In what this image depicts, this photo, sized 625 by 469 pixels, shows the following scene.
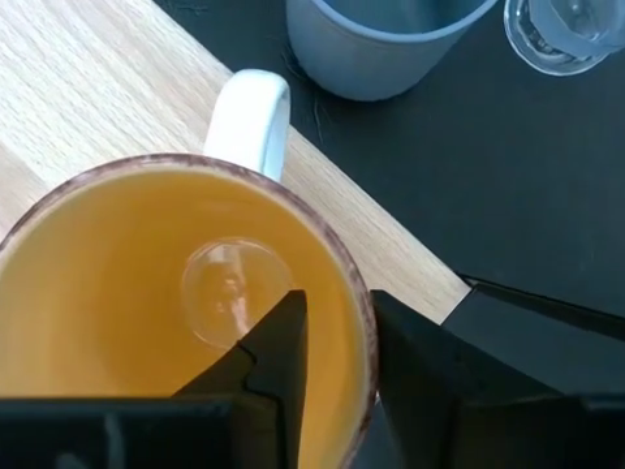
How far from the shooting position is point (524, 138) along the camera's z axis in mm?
251

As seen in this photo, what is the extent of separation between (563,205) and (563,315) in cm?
6.6

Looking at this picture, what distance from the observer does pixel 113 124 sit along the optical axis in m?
0.191

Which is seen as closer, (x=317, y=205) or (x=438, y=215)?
(x=317, y=205)

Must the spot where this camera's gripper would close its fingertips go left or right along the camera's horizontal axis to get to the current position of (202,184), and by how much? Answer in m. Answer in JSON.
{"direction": "left", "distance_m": 0.033}

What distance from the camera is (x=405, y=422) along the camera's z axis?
0.079 meters

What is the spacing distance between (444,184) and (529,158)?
0.174 feet

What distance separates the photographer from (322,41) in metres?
0.172

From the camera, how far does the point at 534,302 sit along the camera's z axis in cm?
25.3

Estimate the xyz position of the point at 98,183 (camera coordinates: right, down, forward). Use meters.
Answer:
(-0.048, -0.011, 0.092)

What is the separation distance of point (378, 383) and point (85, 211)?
0.260 feet

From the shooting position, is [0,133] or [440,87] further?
[440,87]

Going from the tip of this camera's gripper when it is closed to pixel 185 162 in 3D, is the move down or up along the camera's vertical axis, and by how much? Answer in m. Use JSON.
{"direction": "up", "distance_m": 0.036}

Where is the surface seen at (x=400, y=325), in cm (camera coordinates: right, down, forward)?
(1.7, 1.8, 8.3)

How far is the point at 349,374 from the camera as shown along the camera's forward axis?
100 millimetres

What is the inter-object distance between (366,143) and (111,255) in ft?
0.537

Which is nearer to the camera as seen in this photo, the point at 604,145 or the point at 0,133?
the point at 0,133

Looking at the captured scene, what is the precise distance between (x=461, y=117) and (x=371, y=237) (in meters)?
0.103

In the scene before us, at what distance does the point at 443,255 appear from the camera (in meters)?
0.249

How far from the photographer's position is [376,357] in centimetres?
9.2

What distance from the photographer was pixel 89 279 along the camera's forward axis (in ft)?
0.385

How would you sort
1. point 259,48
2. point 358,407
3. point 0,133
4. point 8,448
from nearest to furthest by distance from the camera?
point 8,448
point 358,407
point 0,133
point 259,48

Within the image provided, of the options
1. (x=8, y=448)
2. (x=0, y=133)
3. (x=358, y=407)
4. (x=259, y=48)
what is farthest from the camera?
(x=259, y=48)

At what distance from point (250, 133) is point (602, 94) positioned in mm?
240

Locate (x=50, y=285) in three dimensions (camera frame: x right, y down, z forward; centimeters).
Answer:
(-6.7, 1.3, 10.4)

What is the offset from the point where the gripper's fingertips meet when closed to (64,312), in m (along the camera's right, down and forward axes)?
(-0.074, 0.001, 0.002)

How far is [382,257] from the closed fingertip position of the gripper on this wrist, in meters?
0.095
